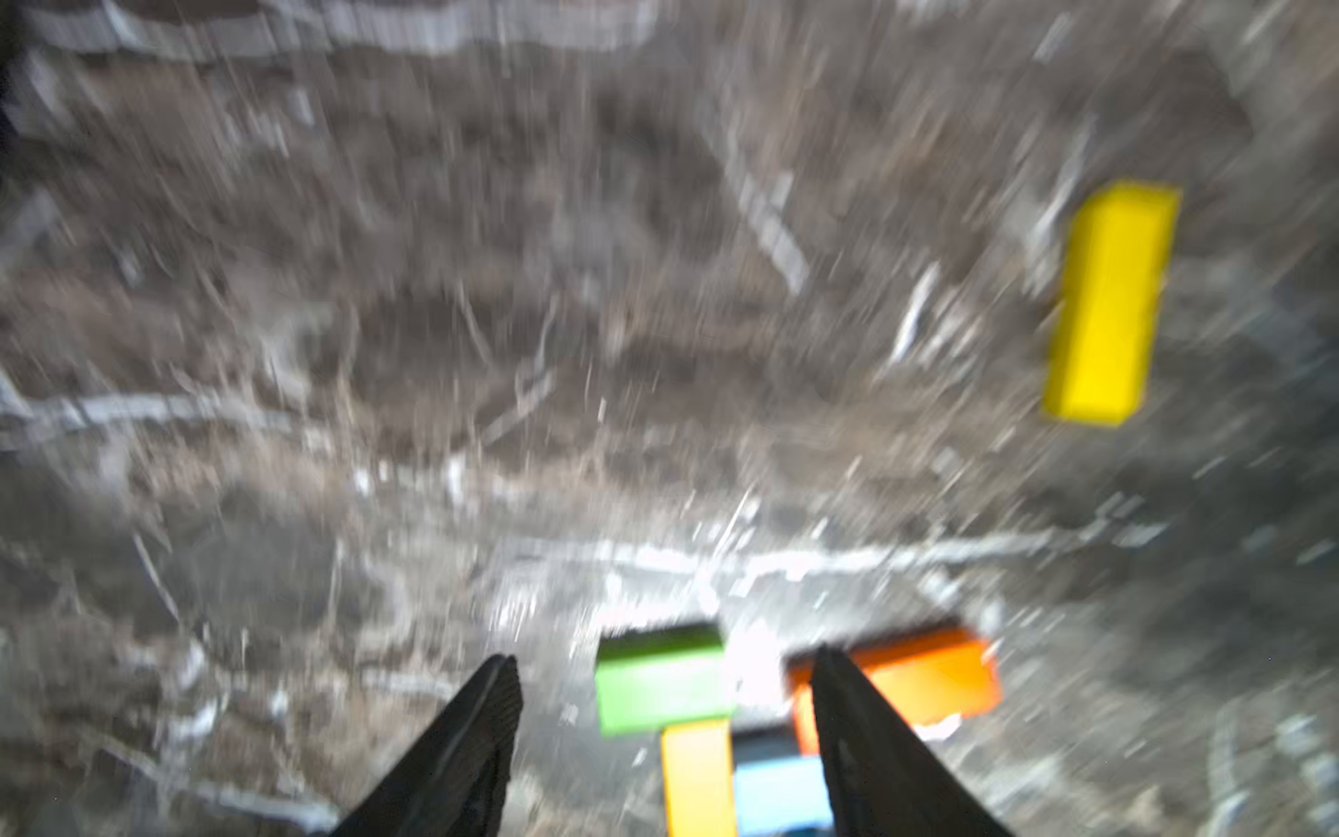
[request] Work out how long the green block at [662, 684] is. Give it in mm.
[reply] 57 mm.
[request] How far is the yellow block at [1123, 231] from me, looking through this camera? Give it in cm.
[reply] 20.3 cm.
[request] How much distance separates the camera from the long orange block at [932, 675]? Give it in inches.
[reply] 8.2 in.
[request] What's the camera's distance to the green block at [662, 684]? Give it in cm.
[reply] 20.8 cm.
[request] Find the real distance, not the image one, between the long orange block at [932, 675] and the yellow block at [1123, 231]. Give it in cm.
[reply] 19.9 cm.
